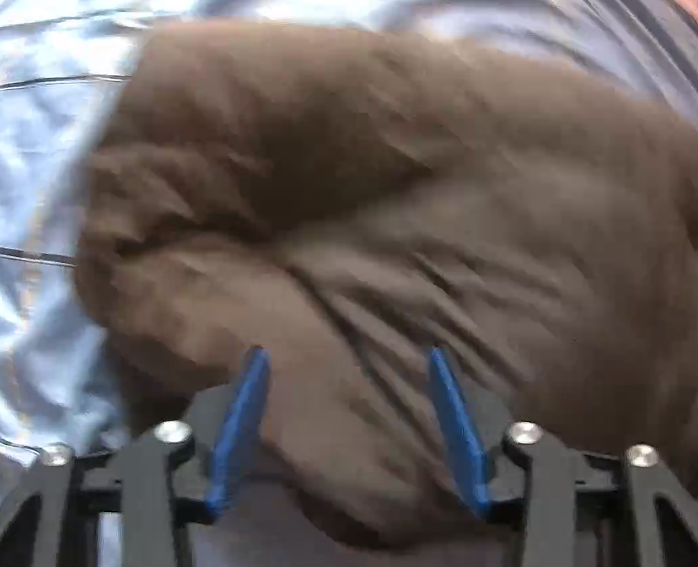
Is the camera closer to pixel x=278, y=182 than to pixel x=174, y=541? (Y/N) N
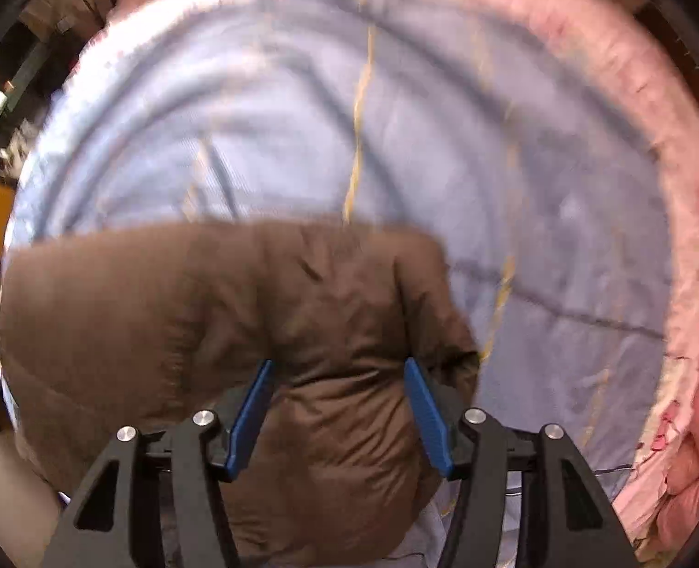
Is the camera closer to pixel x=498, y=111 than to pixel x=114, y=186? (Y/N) Y
